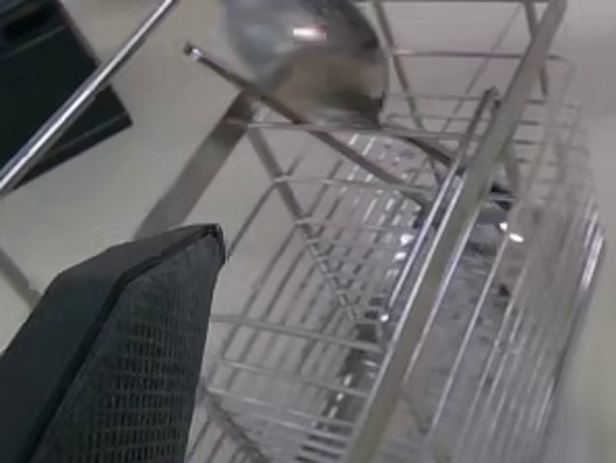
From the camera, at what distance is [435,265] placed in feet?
0.52

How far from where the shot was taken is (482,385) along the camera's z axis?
9.89 inches

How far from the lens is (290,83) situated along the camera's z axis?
20.8cm

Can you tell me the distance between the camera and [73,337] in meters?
0.07

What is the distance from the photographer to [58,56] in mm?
503

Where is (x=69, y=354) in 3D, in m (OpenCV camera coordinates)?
(-0.019, 0.010, 0.070)

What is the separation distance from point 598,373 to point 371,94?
14.2 cm

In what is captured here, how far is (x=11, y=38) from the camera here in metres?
0.50

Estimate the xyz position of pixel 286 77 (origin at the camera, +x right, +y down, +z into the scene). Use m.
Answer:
(-0.005, -0.039, 0.207)

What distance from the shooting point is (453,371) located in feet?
0.70

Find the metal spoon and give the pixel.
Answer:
[298,34]

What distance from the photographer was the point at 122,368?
0.246ft
